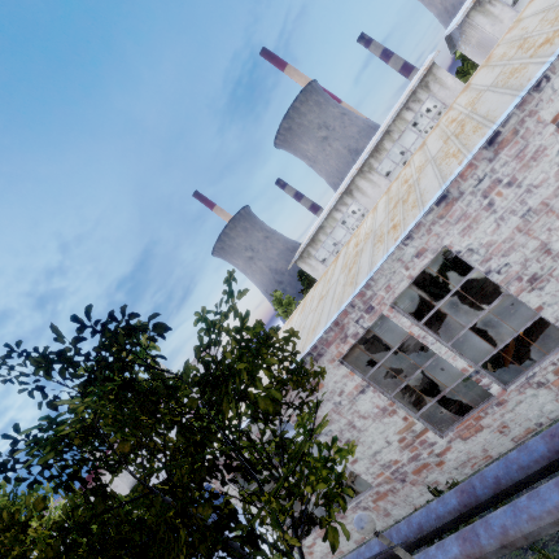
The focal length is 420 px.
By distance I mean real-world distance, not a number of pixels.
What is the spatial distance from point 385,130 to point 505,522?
2641 centimetres

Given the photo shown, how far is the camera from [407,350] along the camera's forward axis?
20.4 m

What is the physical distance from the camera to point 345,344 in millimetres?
9882

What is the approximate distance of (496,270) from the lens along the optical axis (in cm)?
821

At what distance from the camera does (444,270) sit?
66.7 feet

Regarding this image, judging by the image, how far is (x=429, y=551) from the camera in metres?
7.30

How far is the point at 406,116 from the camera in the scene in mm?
28008

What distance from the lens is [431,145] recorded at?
38.1ft

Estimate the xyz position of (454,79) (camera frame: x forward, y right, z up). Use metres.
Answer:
(26.50, 10.65, 12.03)

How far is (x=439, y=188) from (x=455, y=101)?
5.60 metres

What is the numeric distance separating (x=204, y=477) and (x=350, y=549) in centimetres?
1000

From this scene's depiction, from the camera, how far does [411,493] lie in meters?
10.8

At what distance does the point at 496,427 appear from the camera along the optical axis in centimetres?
935

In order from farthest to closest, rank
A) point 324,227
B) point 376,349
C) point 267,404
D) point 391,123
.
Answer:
point 324,227 > point 391,123 > point 376,349 > point 267,404

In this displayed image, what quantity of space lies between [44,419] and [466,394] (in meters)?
11.9

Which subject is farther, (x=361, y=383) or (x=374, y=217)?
(x=374, y=217)

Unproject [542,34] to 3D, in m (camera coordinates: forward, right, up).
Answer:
(8.18, 4.89, 4.51)

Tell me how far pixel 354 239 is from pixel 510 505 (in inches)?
355

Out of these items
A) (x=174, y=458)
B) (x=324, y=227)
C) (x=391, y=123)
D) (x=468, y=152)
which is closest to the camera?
(x=174, y=458)

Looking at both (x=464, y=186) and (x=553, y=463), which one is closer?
(x=553, y=463)

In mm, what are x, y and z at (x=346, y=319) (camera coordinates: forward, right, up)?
(9644, 1561, -974)

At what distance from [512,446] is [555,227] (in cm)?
508

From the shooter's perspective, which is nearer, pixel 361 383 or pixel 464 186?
pixel 464 186
